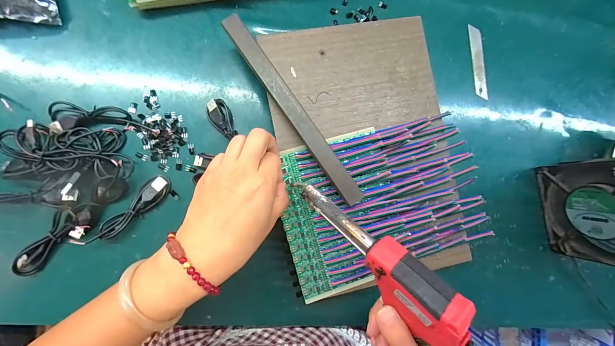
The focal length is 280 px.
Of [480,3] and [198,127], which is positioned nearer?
[198,127]

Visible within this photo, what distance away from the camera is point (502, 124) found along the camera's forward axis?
37.8cm

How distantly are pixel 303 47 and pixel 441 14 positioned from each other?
20.4cm

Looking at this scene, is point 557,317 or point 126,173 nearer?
point 126,173

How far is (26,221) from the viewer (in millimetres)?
292

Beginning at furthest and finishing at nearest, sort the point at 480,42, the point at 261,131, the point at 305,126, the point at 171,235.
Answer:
the point at 480,42, the point at 305,126, the point at 261,131, the point at 171,235

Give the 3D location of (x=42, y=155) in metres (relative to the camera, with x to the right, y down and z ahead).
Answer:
(-0.261, -0.017, 0.273)

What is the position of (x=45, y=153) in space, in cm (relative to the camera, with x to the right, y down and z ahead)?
(-26.0, -1.9, 27.4)

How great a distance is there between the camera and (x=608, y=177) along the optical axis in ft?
1.094

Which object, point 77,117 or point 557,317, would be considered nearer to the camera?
point 77,117

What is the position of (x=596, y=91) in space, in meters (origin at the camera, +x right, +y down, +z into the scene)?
(0.420, -0.118, 0.402)

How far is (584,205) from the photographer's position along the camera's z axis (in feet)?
1.084

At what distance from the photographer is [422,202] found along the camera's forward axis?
1.028ft

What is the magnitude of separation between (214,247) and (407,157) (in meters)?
0.226

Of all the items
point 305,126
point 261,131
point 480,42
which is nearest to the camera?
point 261,131

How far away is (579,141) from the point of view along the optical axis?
40.6 cm

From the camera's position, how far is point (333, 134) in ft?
1.032

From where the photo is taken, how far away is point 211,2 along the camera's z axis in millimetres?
332

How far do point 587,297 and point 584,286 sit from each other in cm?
1.5

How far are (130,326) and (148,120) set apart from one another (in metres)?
0.208

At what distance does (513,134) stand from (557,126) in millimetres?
74

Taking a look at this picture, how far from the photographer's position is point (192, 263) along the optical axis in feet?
0.701

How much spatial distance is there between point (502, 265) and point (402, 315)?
0.228 m
